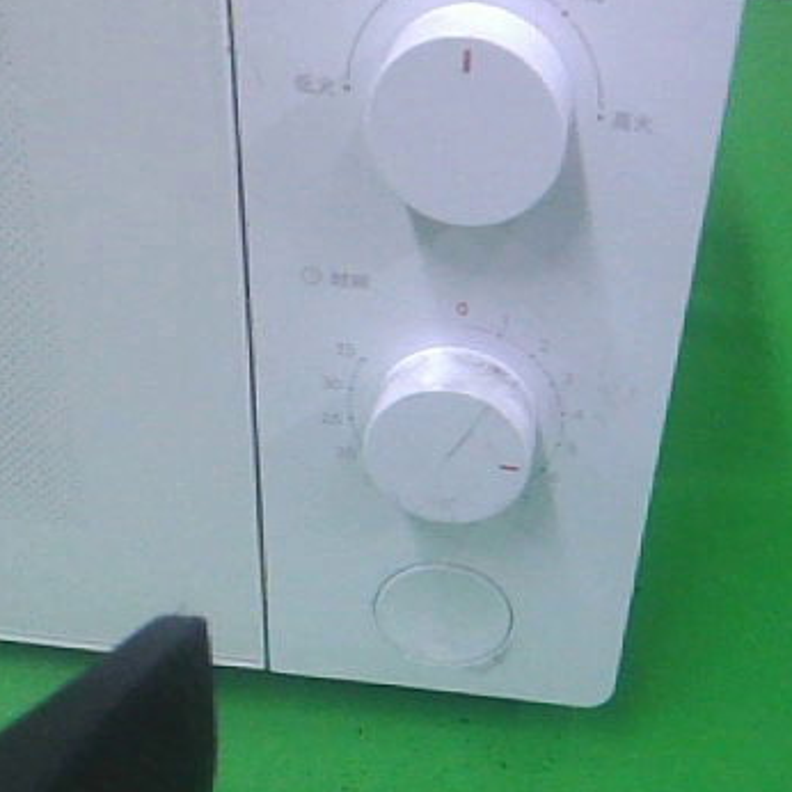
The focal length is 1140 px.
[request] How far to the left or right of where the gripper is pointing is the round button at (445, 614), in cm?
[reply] 2.2 cm to the left
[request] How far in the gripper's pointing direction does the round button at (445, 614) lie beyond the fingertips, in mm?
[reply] 150 mm
